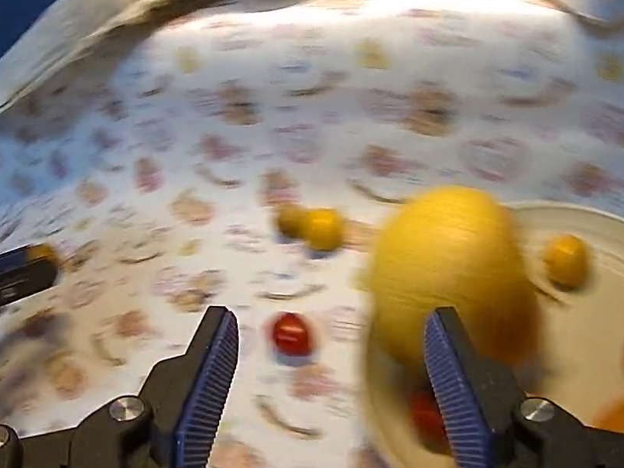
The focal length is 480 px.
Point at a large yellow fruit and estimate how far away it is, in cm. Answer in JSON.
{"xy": [447, 270], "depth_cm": 17.2}
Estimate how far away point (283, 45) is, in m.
0.275
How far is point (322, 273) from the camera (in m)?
0.297
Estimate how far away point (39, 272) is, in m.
0.238
